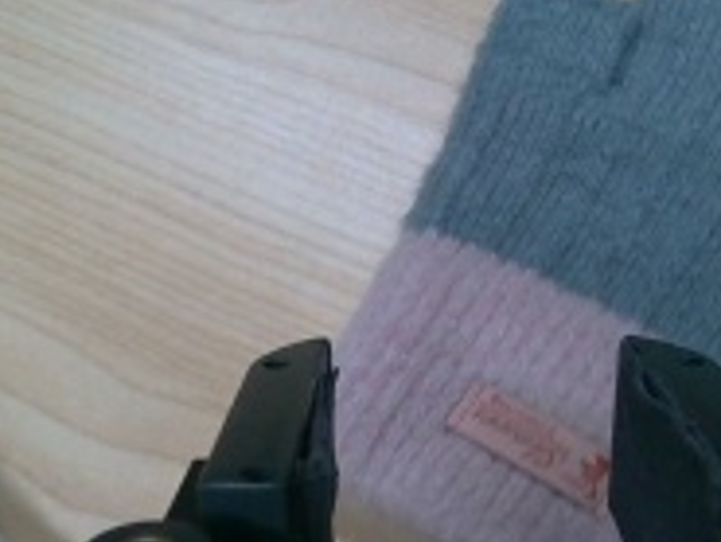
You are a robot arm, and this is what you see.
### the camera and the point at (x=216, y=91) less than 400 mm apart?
Yes.

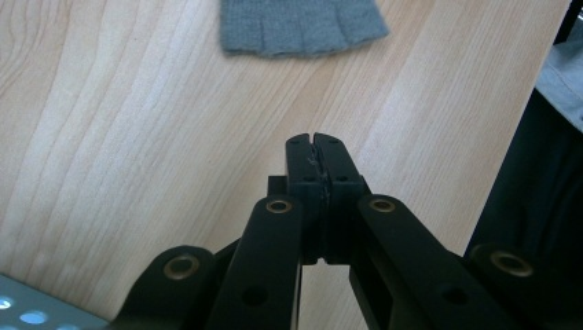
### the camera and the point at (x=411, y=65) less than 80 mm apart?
No.

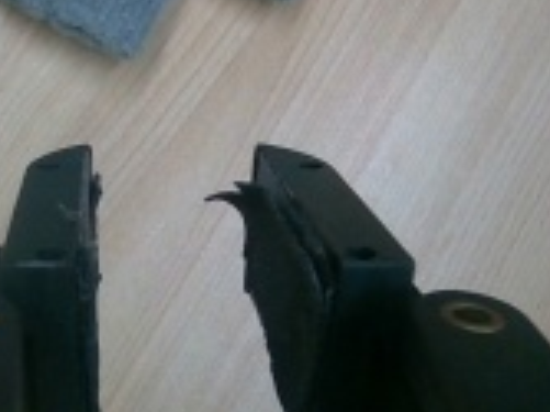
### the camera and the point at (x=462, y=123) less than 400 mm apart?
Yes.

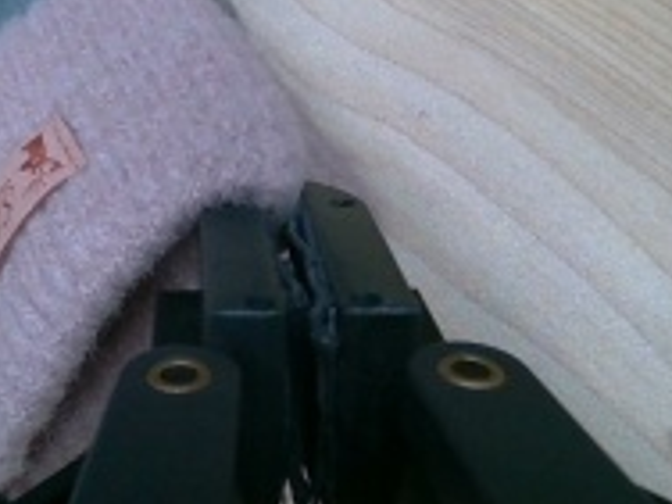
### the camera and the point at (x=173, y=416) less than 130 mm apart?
Yes.

